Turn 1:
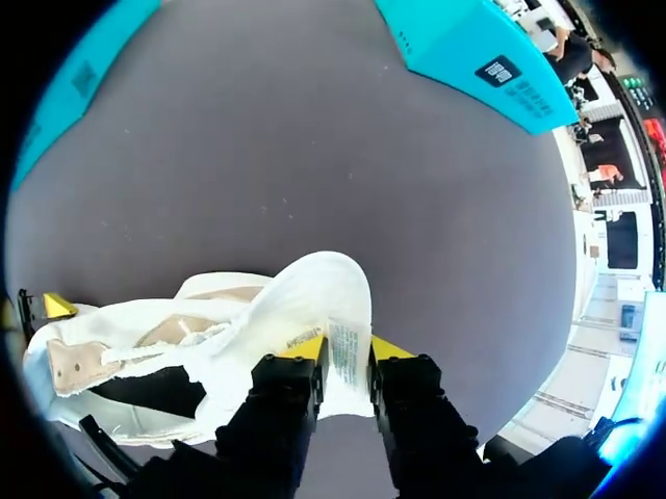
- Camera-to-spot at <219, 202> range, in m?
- approximately 0.131 meters
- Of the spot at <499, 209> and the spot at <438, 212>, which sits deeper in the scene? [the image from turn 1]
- the spot at <499, 209>
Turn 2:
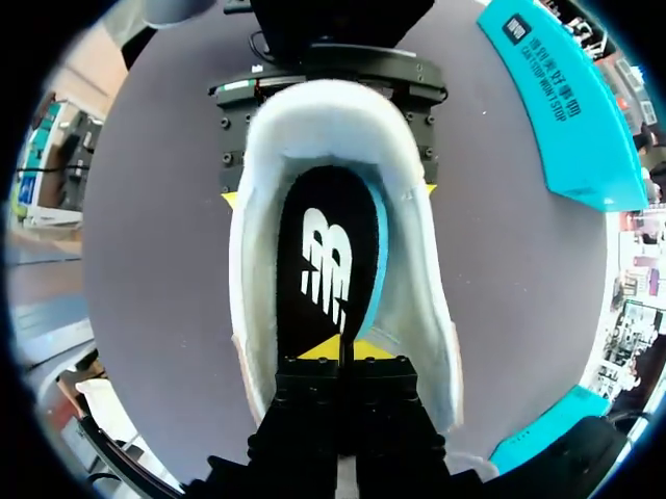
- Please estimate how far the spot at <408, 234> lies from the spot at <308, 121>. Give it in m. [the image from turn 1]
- approximately 0.124 meters
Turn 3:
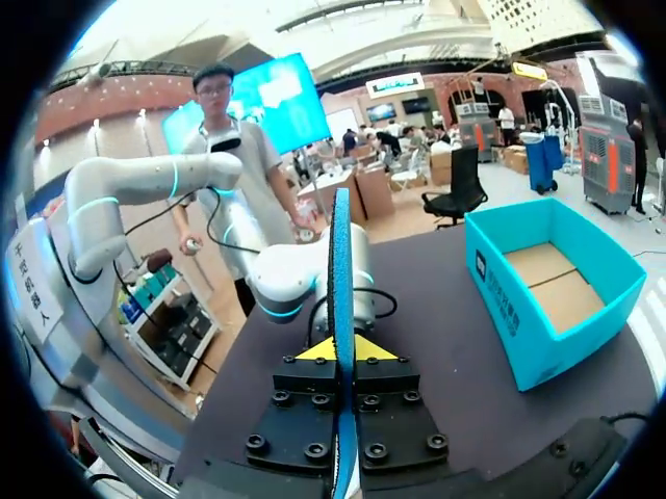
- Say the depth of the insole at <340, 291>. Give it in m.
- approximately 0.095 meters
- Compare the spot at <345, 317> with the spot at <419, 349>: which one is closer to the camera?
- the spot at <345, 317>
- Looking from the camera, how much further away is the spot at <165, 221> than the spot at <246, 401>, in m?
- approximately 1.691 meters
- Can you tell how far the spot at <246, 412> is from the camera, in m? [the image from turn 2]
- approximately 0.160 meters
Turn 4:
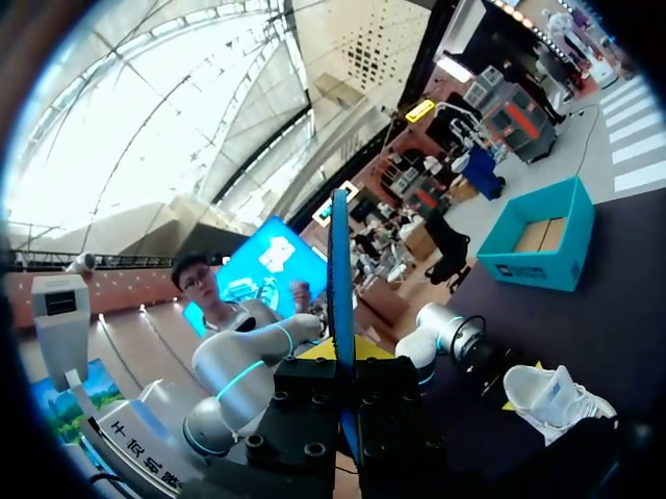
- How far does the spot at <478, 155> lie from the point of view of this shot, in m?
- approximately 2.815 meters
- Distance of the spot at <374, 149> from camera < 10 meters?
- yes
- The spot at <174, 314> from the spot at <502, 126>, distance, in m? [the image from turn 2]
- approximately 0.396 meters
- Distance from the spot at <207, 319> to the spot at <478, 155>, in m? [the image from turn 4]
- approximately 3.890 meters
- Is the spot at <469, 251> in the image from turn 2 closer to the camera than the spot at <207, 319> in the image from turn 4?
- yes
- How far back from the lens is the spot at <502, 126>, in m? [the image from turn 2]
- approximately 0.171 meters
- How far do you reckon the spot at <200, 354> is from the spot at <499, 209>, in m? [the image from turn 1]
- approximately 0.333 meters
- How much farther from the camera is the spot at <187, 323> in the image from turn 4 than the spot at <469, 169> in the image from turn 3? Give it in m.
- 1.224 meters
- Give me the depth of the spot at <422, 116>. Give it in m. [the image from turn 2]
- approximately 0.101 meters
